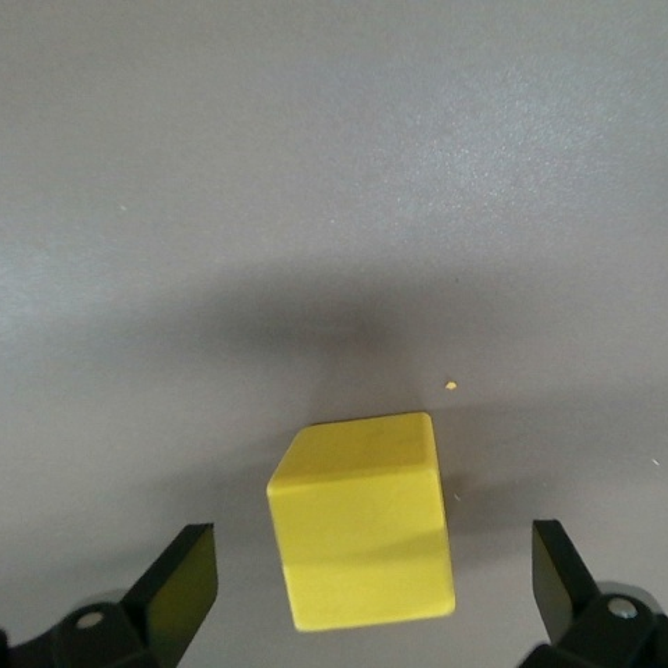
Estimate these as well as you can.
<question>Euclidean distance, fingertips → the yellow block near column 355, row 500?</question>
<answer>1.3 cm</answer>
